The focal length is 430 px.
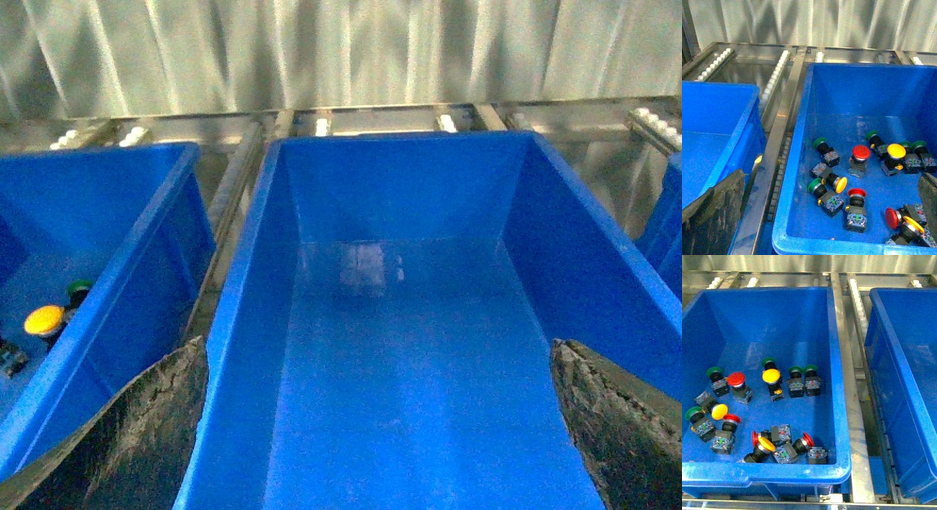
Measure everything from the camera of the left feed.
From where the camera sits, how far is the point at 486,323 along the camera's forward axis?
1.754ft

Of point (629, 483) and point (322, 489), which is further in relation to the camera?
point (322, 489)

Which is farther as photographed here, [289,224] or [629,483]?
[289,224]

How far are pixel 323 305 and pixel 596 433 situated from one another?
49.3 cm

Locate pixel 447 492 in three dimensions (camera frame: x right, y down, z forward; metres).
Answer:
(0.093, 0.207, 0.372)

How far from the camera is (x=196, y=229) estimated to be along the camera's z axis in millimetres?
587

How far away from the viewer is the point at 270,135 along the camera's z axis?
3.471 ft

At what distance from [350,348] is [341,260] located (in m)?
0.17

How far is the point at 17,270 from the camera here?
656 millimetres

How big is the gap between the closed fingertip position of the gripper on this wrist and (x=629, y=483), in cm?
5.4

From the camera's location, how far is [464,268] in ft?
2.03

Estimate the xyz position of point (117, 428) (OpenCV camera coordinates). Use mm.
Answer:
(-38, 29, 71)

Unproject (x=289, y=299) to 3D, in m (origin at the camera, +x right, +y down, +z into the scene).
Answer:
(-0.068, 0.052, 0.556)

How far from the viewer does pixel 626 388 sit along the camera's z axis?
0.253 feet

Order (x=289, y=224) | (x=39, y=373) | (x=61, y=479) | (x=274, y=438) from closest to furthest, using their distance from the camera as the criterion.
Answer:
(x=61, y=479) < (x=39, y=373) < (x=274, y=438) < (x=289, y=224)

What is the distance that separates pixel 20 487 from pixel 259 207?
0.40 metres

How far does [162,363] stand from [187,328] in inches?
18.16

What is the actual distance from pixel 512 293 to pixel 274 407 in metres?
0.34

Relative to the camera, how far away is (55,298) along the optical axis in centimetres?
59.6

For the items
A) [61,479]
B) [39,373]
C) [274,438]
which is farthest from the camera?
[274,438]

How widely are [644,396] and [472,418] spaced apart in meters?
0.39

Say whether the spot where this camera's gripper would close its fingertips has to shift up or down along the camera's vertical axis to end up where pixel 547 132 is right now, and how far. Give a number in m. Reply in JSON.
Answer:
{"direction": "up", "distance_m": 0.308}

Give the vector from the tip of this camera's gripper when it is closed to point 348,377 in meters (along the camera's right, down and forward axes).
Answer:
(-0.001, 0.110, 0.377)

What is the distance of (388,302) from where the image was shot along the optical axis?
22.49 inches

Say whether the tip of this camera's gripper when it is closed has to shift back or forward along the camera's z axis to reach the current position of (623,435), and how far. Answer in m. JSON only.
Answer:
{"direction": "back", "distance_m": 0.023}

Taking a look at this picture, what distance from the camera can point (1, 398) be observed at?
469mm
